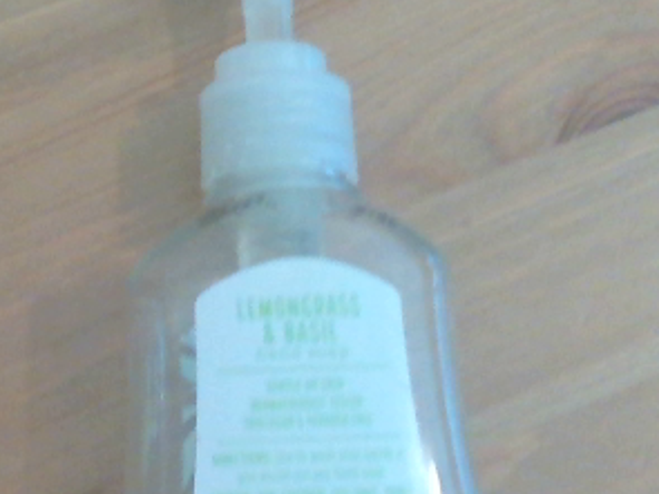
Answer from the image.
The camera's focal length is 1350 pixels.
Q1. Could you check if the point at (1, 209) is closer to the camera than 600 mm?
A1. Yes

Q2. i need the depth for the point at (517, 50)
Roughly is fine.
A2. 267 mm

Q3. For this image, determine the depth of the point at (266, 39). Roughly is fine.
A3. 251 mm

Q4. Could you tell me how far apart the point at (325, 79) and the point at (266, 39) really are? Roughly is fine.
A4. 18 mm

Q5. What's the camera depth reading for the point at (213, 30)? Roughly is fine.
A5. 260 mm

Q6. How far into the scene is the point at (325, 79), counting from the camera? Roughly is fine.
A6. 240 mm

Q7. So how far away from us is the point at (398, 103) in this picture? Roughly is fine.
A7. 261 mm

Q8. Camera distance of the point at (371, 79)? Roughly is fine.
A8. 262 mm

